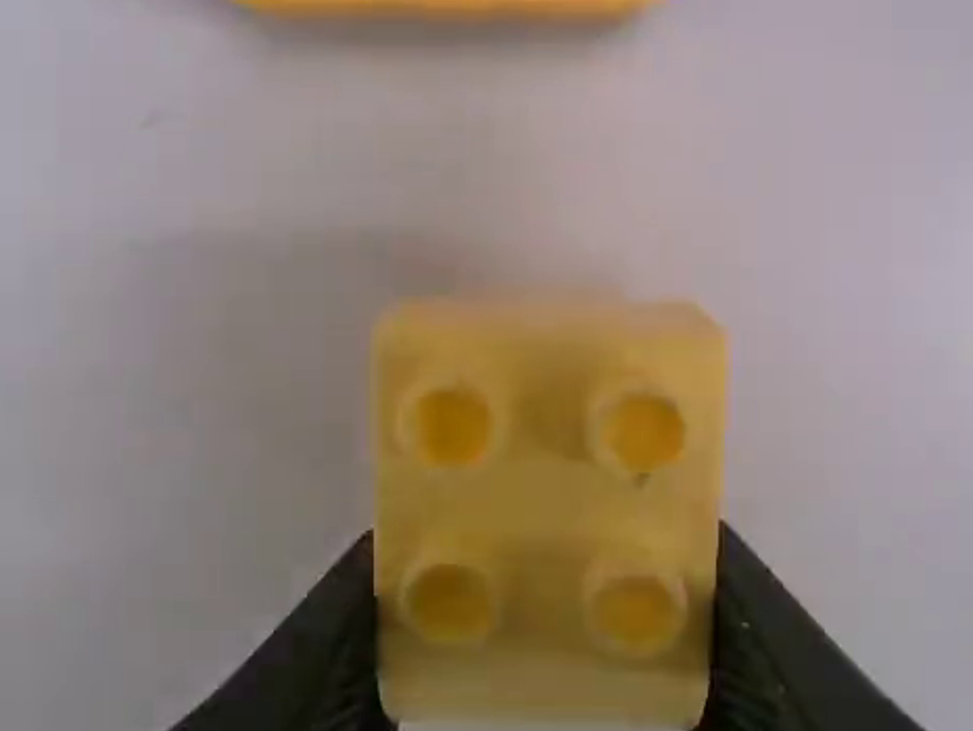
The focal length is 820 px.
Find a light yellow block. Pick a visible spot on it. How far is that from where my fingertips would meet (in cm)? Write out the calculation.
Where the fingertips would meet: at (546, 567), depth ~ 9.5 cm
Light yellow block: at (550, 435), depth ~ 7.4 cm
Ahead = object depth - fingertip depth = 7.4 - 9.5 = -2.1 cm
Right of the fingertips ~ 0.0 cm
Down from the fingertips ~ -2.0 cm
Total distance = sqrt(ahead**2 + right**2 + down**2) = sqrt((-2.1)**2 + 0.0**2 + (-2.0)**2) = 2.9 cm
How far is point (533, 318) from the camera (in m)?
0.08
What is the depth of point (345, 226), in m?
0.11
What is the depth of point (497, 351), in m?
0.07
